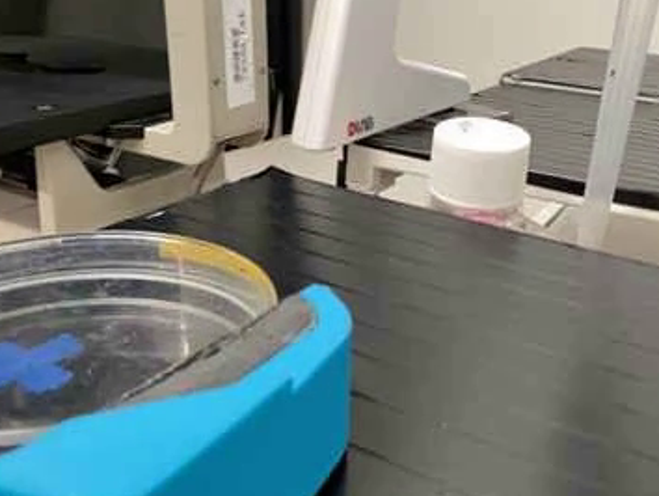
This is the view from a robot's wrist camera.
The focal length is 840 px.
Question: am i right that the point at 136,267 is further from camera than the point at 188,206
Return a boolean.
Answer: false

Question: Say which is more distant from the camera: the point at 378,15 or the point at 388,314.
Answer: the point at 378,15

Question: Estimate the camera's range to the point at 17,192.
Answer: 0.626 meters

Question: For the log: distance between the point at 136,267 and the point at 134,194?
Answer: 0.366 meters

Question: Depth of the point at 518,280 from the viewer?
Answer: 0.268 meters

